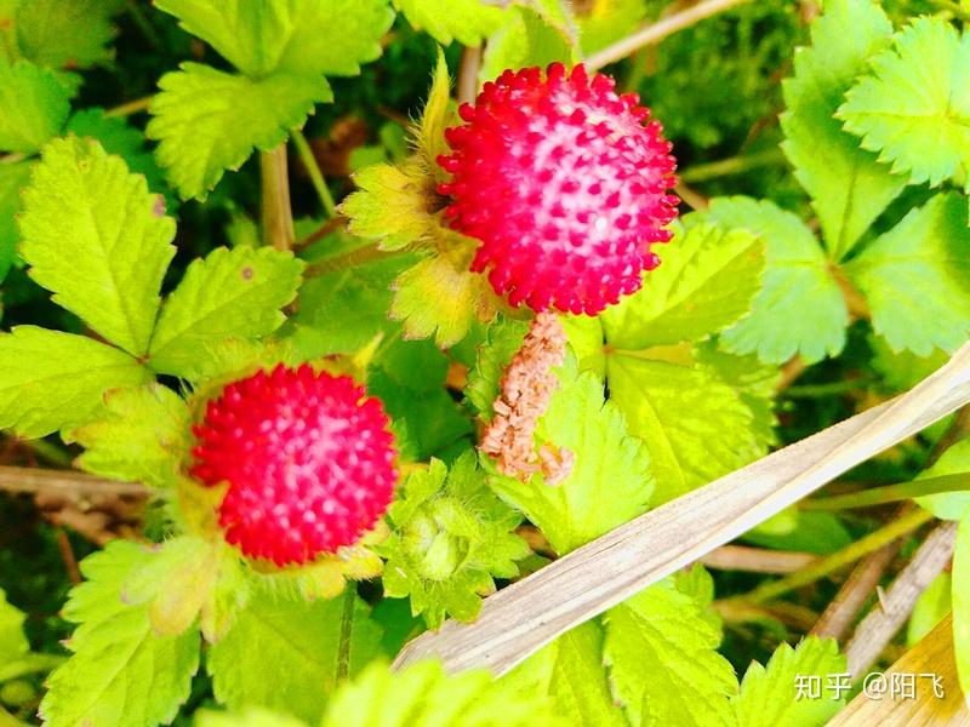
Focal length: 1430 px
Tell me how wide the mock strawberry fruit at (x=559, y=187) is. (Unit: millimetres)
The width across the mock strawberry fruit at (x=559, y=187) works out to 13mm.

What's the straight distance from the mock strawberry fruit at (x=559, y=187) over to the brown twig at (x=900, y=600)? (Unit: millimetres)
From the mock strawberry fruit at (x=559, y=187) to the brown twig at (x=900, y=600) it is 41mm.

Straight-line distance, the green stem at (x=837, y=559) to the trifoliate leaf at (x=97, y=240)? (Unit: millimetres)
Measured point to point, the green stem at (x=837, y=559) and the trifoliate leaf at (x=97, y=240) are 52mm apart.

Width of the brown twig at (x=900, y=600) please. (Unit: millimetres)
To fit around the brown twig at (x=900, y=600), the fingers should spread 2mm.

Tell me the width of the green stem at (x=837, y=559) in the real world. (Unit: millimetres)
The estimated width of the green stem at (x=837, y=559) is 1mm.

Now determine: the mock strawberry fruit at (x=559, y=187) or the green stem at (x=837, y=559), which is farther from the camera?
Between the mock strawberry fruit at (x=559, y=187) and the green stem at (x=837, y=559), the greater distance from the camera belongs to the green stem.

